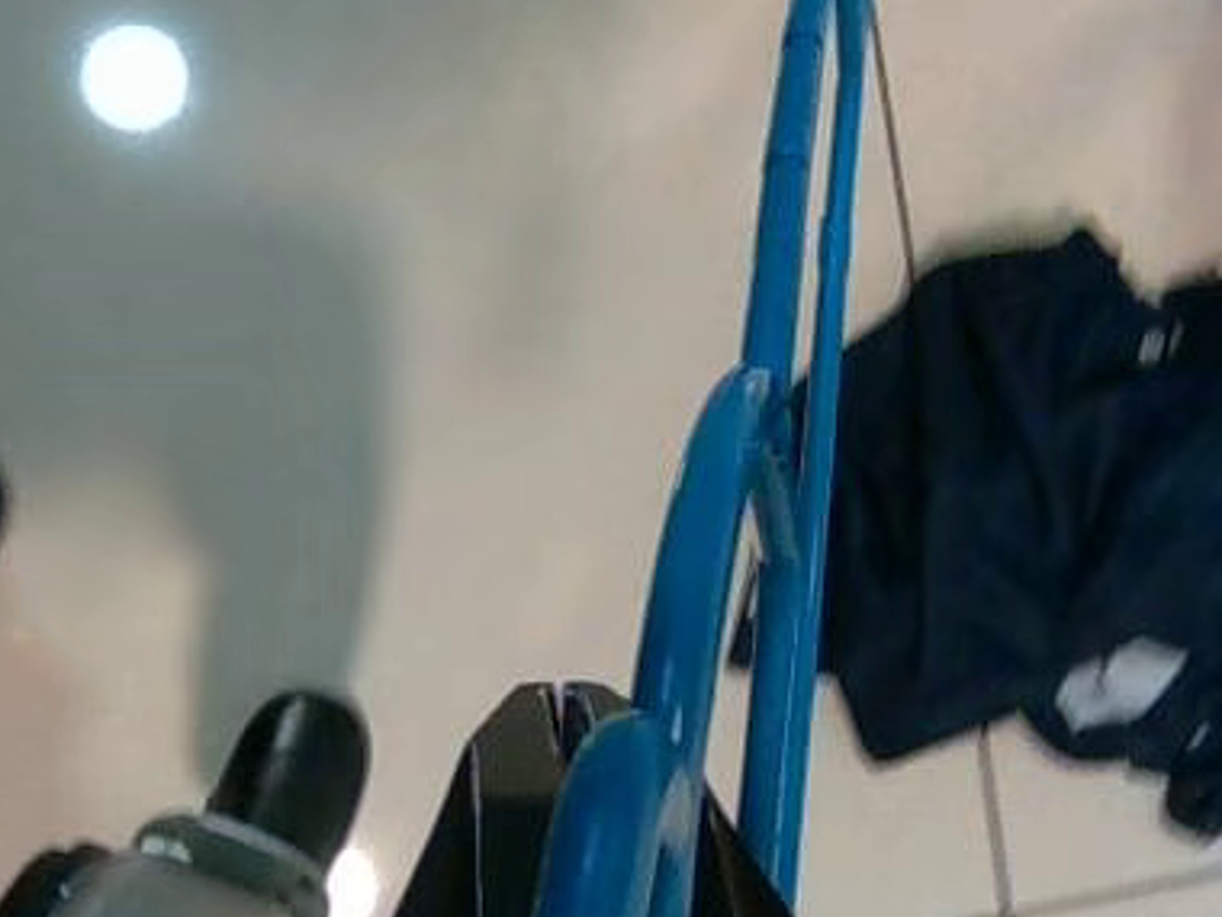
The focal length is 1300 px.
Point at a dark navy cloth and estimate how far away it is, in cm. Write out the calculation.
Location: (1082, 468)
Edges: (1096, 239), (1096, 757)
Apparent size = 757 - 239 = 518 px
Real size ~ 26.4 cm
Depth = focal length * real size / apparent size = 1300 * 26.4 / 518 = 66.3 cm
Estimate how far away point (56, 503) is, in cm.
67.2
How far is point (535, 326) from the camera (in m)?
0.668
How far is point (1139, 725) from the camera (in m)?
0.651
